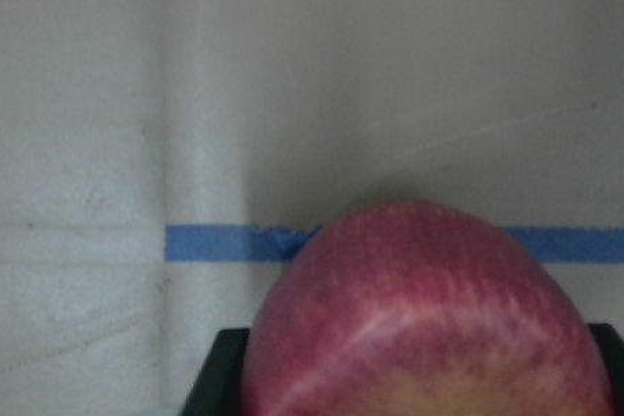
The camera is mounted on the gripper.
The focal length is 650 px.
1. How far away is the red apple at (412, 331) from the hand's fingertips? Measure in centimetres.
3.9
